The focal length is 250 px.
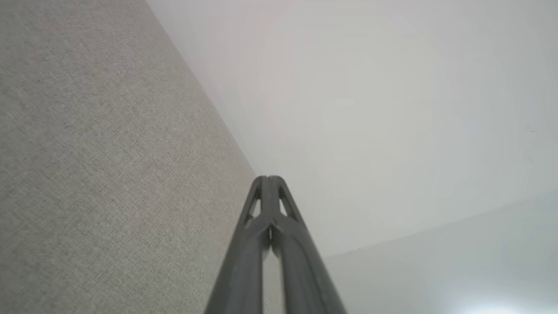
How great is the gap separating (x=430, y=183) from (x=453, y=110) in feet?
0.706

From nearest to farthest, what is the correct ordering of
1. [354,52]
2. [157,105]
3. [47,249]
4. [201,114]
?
[47,249], [157,105], [201,114], [354,52]

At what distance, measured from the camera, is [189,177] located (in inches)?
10.61

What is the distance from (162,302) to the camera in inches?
7.65

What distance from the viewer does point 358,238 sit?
2.749 feet

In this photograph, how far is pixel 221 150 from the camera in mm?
349

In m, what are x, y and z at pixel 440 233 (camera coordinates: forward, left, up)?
(0.795, -0.499, -0.237)

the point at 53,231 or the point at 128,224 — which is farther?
the point at 128,224

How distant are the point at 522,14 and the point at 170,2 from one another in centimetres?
70.3

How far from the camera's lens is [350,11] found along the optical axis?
49.8 centimetres

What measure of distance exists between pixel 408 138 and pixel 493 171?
0.822 ft

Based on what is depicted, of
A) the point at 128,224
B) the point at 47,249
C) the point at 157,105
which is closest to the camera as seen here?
the point at 47,249

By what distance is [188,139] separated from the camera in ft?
0.959

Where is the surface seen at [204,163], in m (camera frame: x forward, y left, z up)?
(0.302, 0.090, -0.008)

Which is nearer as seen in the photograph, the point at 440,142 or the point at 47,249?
the point at 47,249

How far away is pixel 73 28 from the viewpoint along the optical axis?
8.19 inches

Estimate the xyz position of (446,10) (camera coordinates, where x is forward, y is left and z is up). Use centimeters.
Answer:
(47.6, -32.8, 28.7)

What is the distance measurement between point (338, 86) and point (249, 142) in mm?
268

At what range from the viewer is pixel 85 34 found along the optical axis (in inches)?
8.57

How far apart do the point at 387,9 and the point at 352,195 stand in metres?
0.481

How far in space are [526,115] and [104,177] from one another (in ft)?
2.636

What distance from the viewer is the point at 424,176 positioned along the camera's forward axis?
0.691m

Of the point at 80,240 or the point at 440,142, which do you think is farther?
the point at 440,142
